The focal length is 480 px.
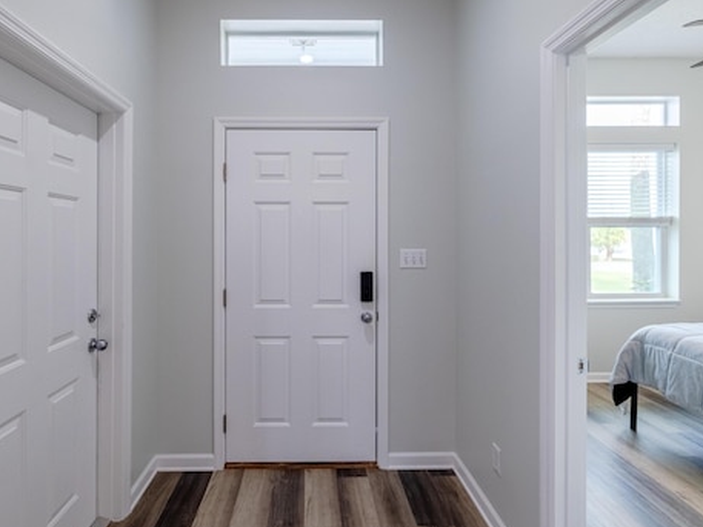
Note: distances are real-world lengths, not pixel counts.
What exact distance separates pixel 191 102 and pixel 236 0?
61 centimetres

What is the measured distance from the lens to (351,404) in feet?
8.85

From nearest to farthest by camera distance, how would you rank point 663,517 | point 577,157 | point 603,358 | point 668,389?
point 577,157 → point 663,517 → point 668,389 → point 603,358

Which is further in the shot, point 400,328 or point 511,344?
point 400,328

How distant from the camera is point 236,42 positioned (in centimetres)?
261

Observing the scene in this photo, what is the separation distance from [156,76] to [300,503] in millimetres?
2312

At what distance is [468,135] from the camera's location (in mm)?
2463

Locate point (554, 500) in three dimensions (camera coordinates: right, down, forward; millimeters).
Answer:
(665, 780, 1674)

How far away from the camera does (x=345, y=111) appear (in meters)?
2.59

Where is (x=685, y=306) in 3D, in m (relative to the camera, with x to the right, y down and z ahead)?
(2.97, 0.37, 4.52)

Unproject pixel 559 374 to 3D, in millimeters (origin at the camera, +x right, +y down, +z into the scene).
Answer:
(685, 365, 1662)

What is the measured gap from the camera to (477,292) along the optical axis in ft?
7.81

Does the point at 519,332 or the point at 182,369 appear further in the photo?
the point at 182,369

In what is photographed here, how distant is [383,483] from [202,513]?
0.91 meters

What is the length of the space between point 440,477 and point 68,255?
2.13m

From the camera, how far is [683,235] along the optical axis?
14.6ft

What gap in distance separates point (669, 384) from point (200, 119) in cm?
319

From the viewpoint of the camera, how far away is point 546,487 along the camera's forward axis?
1.70 m

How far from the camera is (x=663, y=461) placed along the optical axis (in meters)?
2.93

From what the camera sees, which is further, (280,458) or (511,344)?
(280,458)

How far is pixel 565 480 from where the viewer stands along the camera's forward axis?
167 centimetres

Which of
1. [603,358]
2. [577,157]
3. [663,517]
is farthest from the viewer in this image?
[603,358]

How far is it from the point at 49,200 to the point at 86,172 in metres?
0.31
